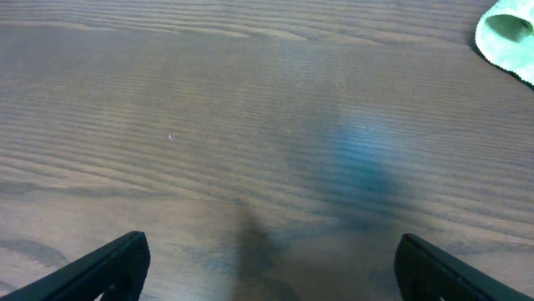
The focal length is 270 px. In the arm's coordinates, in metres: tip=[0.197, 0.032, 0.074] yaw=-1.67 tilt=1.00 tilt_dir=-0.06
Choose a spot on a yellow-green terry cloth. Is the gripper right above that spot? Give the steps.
Yellow-green terry cloth: pixel (505, 29)
Where the gripper would land: (275, 276)
Gap right in the image: about 0.210 m
Gap up in the image: about 0.201 m
Image right, in the arm's axes = (cos(yaw), sin(yaw)) = (cos(-1.67), sin(-1.67)) = (-0.099, -0.995)
Image up, in the arm's axes = (-sin(yaw), cos(yaw)) = (0.995, -0.099)
Move = gap right * image right + gap up * image up = 0.210 * (-0.099, -0.995) + 0.201 * (0.995, -0.099) = (0.179, -0.229) m
Goal = tip + move = (0.197, 0.032) + (0.179, -0.229) = (0.376, -0.197) m
Length of the move = sqrt(0.179^2 + (-0.229)^2) = 0.291 m
Lined up (within 0.02 m)? 0.291 >= 0.02, so no
